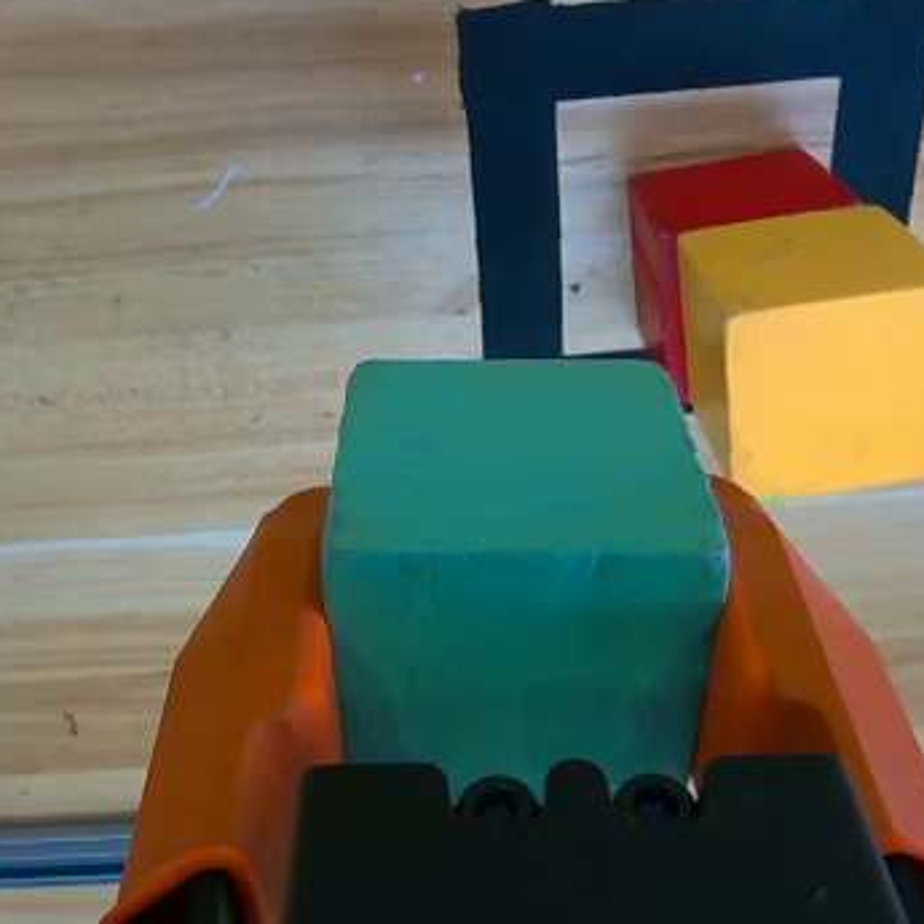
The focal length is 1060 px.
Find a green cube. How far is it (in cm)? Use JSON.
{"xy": [518, 558], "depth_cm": 10.8}
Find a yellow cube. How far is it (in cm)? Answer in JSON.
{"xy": [826, 346], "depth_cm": 17.6}
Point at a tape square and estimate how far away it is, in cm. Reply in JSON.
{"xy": [518, 162], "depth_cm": 24.1}
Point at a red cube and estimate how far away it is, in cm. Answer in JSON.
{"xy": [724, 215], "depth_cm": 21.1}
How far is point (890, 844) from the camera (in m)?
0.083
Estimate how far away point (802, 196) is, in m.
0.212
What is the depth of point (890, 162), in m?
0.240
